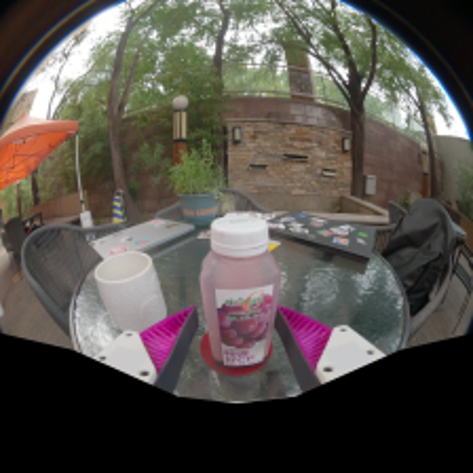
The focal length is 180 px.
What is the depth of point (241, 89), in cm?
255.4
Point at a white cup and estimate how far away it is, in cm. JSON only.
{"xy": [129, 284], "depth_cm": 18.2}
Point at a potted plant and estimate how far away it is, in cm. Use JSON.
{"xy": [197, 180], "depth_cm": 61.8}
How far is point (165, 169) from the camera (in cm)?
253.2
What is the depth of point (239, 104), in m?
2.675
